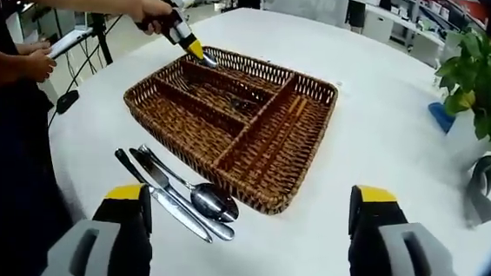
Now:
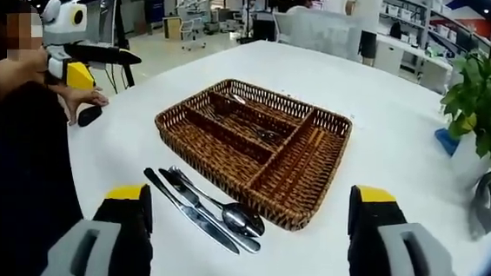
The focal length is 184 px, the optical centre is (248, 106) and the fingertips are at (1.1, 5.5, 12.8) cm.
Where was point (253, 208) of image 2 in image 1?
[224, 189]
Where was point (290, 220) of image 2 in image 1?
[265, 204]
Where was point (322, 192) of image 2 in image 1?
[303, 171]
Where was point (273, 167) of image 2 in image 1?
[247, 141]
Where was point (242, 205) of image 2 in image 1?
[213, 185]
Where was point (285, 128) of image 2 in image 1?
[262, 95]
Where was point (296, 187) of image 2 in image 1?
[274, 163]
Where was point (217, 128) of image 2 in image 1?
[187, 100]
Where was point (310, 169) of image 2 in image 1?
[290, 142]
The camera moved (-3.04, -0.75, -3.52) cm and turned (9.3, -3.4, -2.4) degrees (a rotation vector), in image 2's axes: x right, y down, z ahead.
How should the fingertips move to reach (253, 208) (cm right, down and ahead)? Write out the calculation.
Same point in image 1: (224, 189)
Lens distortion: too large to triangulate
Depth ≈ 24.2 cm
Right of the camera ≈ 0.8 cm
Down from the camera ≈ 15.3 cm
Offset = (right, down, depth) - fingertips = (0.8, 15.3, 24.2) - (1.1, 5.5, 12.8) = (-0.3, 9.8, 11.4) cm
Between the fingers? no
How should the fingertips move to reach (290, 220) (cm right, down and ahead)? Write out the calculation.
Same point in image 1: (265, 204)
Lens distortion: too large to triangulate
Depth ≈ 20.3 cm
Right of the camera ≈ 5.6 cm
Down from the camera ≈ 15.1 cm
Offset = (right, down, depth) - fingertips = (5.6, 15.1, 20.3) - (1.1, 5.5, 12.8) = (4.5, 9.6, 7.5) cm
Between the fingers? no
